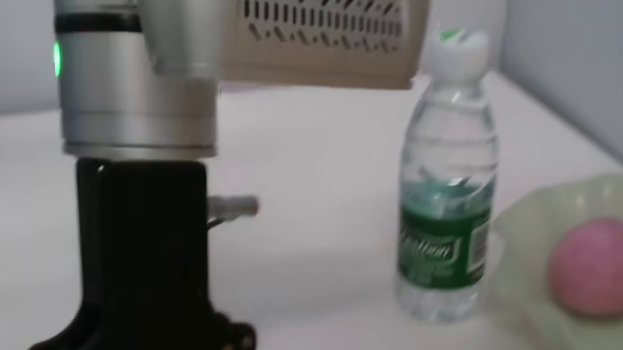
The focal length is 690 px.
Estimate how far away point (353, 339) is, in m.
0.453
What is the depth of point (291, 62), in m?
0.264
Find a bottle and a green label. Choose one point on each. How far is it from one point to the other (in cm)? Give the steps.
Bottle: pixel (451, 144), depth ~ 40.0 cm
Green label: pixel (441, 252), depth ~ 43.0 cm
Gap across the image ~ 6.2 cm
Depth gap = 43.0 - 40.0 = 3.0 cm
Total distance = sqrt(gap across the image**2 + depth gap**2) = sqrt(6.2**2 + 3.0**2) = 6.9 cm
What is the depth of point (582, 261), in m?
0.447
